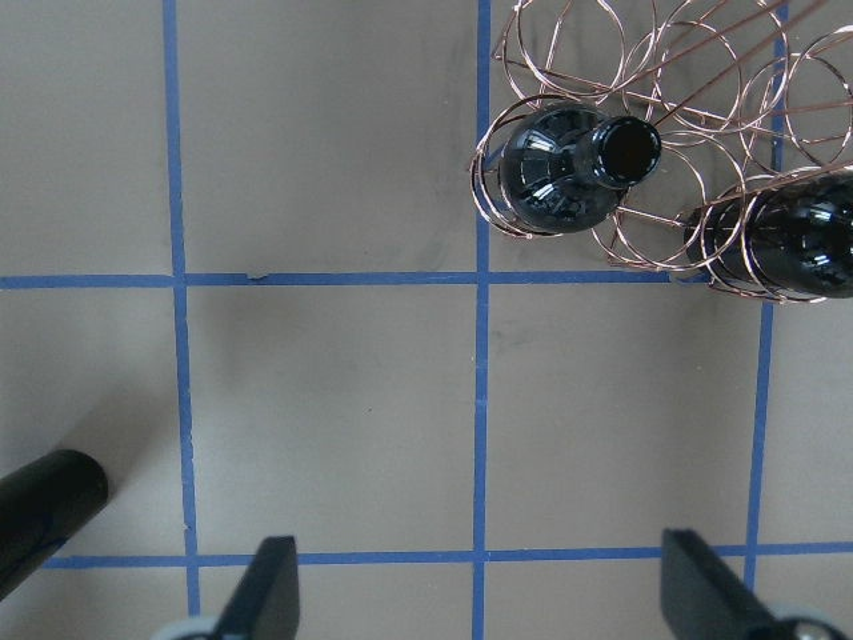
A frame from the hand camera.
Q1. In the picture from the camera on the wrist, what's the up/down difference between the bottle at (569, 163) and the gripper's direction line? Give it in cm. Just the number. Use signs: + is down.
A1. -11.9

Q2. What is the depth value of the bottle at (569, 163)? Give it in cm. Just the number.
A2. 30.9

Q3. The bottle at (569, 163) left of the gripper?
A3. no

